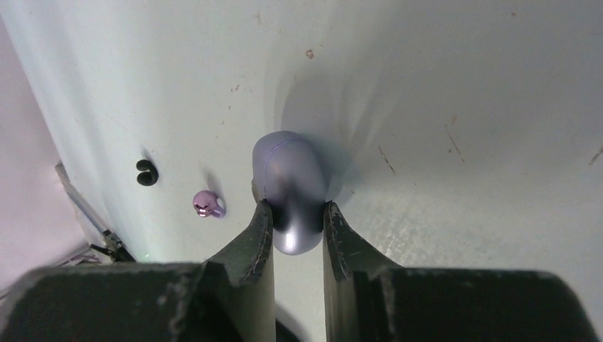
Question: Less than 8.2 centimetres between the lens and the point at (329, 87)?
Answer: no

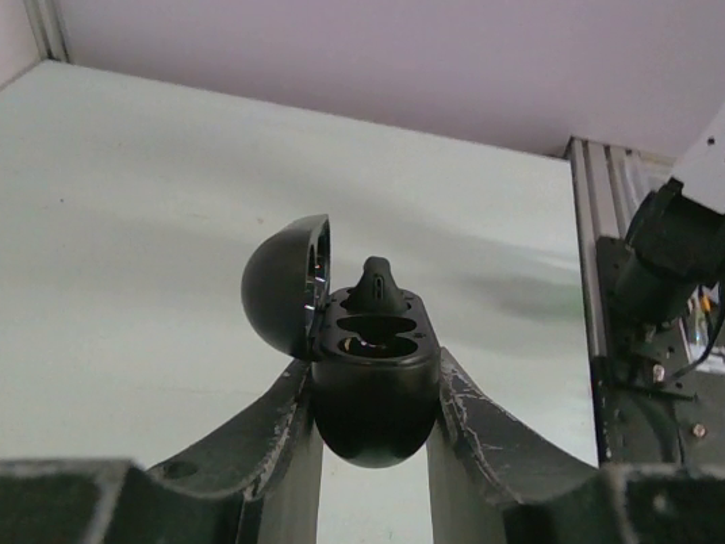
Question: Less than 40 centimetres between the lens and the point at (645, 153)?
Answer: no

